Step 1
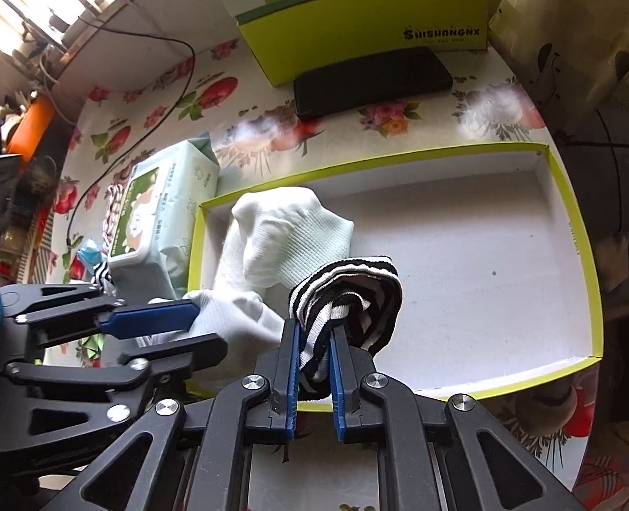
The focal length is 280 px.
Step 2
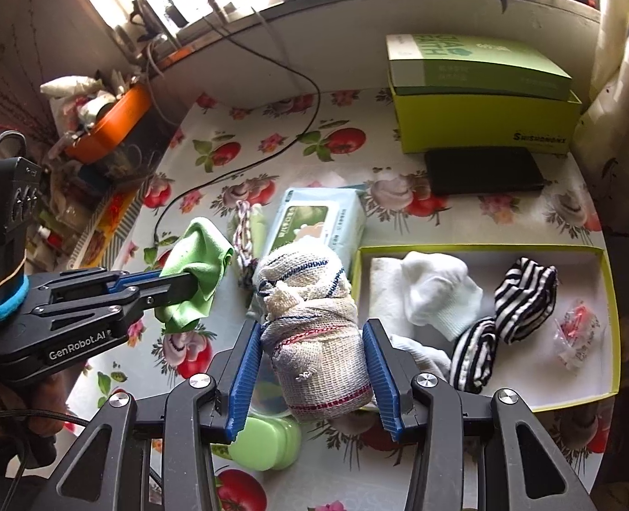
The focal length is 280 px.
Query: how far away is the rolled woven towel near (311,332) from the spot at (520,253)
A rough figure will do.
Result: 24 cm
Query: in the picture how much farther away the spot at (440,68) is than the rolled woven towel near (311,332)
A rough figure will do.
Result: 14 cm
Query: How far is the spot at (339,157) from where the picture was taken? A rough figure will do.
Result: 41 cm
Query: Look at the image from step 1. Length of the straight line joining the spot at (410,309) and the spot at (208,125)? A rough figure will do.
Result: 31 cm
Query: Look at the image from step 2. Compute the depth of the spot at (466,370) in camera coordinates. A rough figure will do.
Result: 18 cm
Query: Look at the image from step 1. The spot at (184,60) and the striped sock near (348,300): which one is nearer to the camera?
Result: the striped sock near (348,300)
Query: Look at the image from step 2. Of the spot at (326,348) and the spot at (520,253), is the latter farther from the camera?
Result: yes
